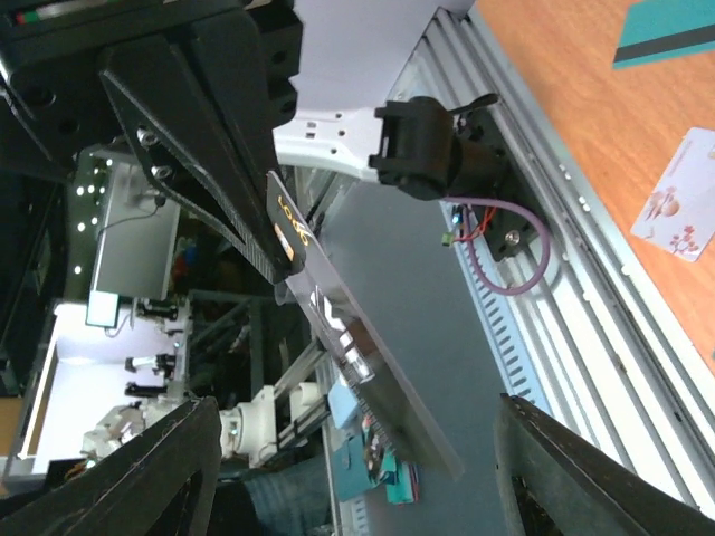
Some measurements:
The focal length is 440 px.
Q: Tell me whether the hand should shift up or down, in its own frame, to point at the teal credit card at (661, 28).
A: up
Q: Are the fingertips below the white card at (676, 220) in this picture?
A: yes
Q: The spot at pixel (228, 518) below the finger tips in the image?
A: yes
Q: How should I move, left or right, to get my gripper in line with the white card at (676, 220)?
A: right
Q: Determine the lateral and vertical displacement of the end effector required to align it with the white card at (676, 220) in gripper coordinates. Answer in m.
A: right by 0.232 m, down by 0.037 m
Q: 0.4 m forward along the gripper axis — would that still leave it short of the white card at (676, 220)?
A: no
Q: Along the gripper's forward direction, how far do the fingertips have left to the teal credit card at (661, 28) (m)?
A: 0.324 m
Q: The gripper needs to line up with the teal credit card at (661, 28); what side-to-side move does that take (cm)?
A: right by 24.1 cm
